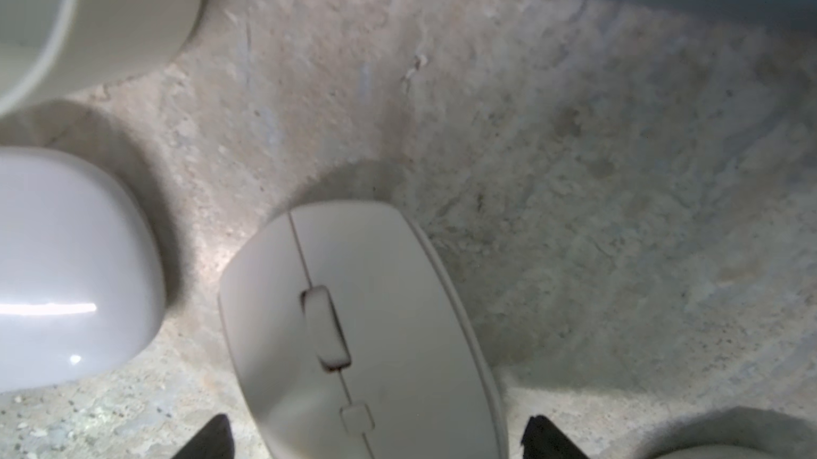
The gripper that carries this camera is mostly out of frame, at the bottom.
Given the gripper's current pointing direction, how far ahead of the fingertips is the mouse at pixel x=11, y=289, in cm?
around 0.7 centimetres

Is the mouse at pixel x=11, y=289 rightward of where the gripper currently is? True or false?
false

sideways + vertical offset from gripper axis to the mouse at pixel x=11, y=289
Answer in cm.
8.6 centimetres left, 3.9 centimetres up

